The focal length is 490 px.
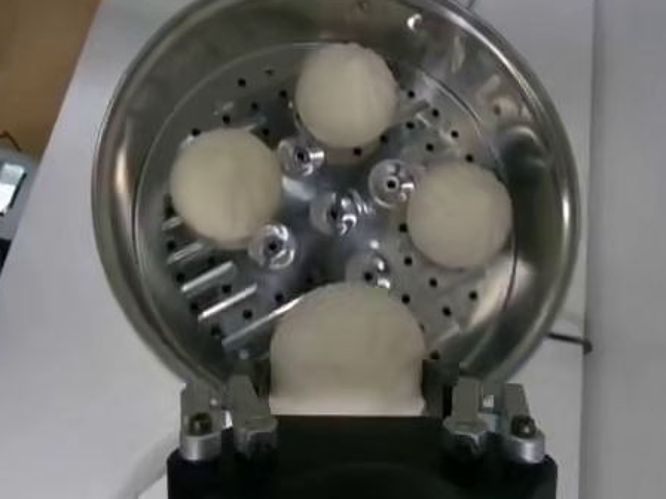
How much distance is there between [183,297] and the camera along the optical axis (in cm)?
33.4

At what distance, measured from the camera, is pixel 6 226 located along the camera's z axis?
3.347 ft

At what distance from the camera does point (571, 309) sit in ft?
1.740

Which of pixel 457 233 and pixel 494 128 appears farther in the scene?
pixel 494 128

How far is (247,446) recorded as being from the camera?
147 millimetres

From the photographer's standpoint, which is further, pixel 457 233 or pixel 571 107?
pixel 571 107

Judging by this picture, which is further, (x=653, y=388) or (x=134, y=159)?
(x=653, y=388)

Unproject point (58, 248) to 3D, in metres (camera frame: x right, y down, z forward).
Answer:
(-0.272, -0.001, 0.480)

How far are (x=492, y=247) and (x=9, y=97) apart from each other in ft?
4.625

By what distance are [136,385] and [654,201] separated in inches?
20.76

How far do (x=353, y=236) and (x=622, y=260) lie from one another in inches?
12.44

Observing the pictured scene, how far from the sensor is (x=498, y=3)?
623 millimetres

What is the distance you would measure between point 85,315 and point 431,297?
0.328 meters

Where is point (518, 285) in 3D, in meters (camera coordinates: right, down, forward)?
(0.130, 0.026, 0.349)

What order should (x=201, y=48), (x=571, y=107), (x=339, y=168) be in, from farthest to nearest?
(x=571, y=107) > (x=339, y=168) > (x=201, y=48)

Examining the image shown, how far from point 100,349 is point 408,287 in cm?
30.0

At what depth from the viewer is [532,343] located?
28.9cm

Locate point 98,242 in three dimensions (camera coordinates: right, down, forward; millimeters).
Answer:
(-128, -4, 265)

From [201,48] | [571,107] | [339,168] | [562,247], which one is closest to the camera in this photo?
[562,247]

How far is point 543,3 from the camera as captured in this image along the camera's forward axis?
0.631 meters

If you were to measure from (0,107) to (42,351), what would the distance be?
112.0cm

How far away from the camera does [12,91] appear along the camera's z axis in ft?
4.231

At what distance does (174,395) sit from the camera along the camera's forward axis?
456 millimetres
